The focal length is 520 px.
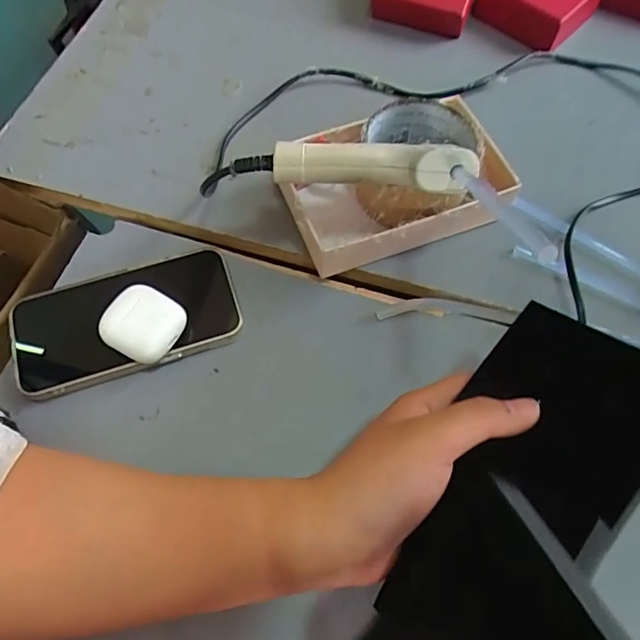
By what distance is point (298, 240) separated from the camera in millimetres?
385

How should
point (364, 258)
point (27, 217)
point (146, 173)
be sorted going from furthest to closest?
point (27, 217)
point (146, 173)
point (364, 258)

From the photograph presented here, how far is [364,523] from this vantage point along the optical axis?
0.225 meters

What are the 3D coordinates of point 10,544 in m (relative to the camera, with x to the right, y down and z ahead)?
(-0.138, 0.100, 0.231)

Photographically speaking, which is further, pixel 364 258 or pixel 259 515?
pixel 364 258

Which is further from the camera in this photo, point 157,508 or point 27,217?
point 27,217

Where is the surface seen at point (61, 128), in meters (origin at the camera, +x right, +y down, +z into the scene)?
(-0.215, -0.159, 0.431)

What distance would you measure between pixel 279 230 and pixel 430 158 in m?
0.143

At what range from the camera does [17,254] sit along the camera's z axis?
1.035 metres

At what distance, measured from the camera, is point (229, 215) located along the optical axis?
39.9 cm

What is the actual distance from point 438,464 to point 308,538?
0.066 metres

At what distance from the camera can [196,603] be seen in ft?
0.793

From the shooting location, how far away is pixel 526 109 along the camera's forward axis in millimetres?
448

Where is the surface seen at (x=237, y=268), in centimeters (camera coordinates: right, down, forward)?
(-6.1, -3.8, 38.5)

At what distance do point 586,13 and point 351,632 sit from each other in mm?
554

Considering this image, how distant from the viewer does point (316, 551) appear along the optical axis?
229 mm

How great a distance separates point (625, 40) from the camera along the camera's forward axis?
1.818 feet

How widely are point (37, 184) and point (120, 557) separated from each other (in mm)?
302

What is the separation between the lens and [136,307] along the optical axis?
32.9cm

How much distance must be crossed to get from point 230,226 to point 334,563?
0.257 metres

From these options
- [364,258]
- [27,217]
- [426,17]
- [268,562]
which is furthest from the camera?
[27,217]

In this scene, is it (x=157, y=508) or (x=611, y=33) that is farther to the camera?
(x=611, y=33)

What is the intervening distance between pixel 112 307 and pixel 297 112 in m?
0.296
